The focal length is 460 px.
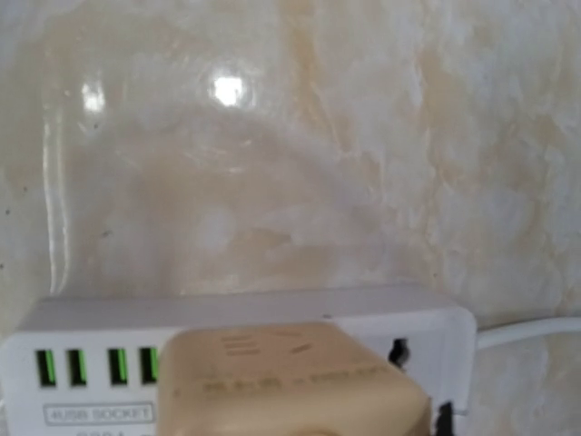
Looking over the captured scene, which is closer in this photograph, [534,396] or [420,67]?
[420,67]

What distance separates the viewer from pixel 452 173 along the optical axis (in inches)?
7.07

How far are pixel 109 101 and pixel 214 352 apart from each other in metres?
0.092

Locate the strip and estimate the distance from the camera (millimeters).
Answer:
(228, 318), 141 millimeters

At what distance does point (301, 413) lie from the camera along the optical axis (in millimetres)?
84

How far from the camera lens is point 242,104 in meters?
0.158

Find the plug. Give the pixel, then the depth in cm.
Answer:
(290,381), 9.1 cm

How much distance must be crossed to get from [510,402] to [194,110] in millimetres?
197

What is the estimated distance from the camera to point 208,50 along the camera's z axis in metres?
0.153

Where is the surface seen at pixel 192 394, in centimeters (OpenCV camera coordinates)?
(-1.8, 3.4, 8.6)

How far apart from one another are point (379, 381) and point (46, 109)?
0.133 metres

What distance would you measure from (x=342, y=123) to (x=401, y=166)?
2.9cm

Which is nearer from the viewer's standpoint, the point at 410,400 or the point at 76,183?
the point at 410,400

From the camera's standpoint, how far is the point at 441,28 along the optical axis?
170 millimetres

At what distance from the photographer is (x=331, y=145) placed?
16.7 cm

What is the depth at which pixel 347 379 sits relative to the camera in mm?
92

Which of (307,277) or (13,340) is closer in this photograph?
(13,340)

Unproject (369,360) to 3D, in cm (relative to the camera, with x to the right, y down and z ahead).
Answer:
(1.9, 3.2, 10.2)

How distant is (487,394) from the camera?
0.658 feet
